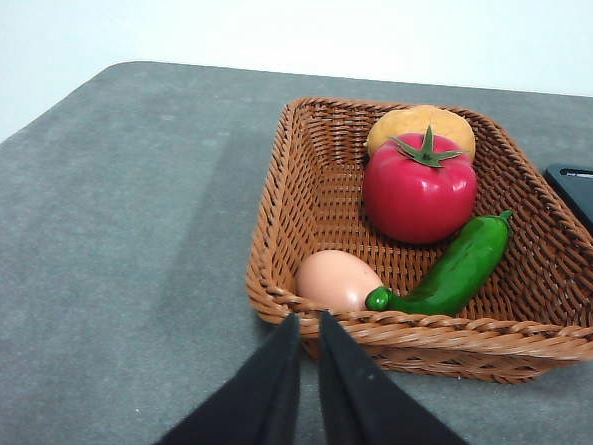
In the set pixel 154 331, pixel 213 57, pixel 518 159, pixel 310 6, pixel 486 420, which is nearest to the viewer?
pixel 486 420

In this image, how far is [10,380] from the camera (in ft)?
0.772

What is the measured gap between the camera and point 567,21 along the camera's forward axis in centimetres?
66.4

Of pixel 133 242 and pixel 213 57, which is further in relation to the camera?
pixel 213 57

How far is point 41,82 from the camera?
28.46 inches

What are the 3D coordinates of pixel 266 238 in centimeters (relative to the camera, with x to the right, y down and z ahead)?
(-1.6, 0.9, 24.9)

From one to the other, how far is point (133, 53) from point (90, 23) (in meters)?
0.068

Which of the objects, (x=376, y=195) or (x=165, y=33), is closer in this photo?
(x=376, y=195)

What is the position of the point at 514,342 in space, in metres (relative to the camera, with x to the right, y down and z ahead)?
(0.094, 0.052, 0.194)

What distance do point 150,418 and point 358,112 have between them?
31.9 cm

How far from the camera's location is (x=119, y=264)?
31.3 centimetres

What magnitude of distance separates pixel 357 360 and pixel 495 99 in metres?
0.691

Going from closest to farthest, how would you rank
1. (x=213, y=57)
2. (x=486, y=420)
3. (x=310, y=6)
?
(x=486, y=420) → (x=310, y=6) → (x=213, y=57)

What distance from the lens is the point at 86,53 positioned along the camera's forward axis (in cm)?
70.0

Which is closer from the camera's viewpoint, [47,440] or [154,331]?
[47,440]

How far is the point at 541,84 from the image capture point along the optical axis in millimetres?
727

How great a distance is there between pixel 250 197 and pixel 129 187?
0.104 m

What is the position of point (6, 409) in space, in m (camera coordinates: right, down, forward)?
(-0.138, 0.089, 0.222)

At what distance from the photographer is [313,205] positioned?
364 mm

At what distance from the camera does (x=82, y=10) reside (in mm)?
664

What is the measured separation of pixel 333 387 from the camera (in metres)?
0.094

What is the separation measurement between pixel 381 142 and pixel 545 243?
157 mm

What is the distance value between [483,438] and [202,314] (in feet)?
0.548
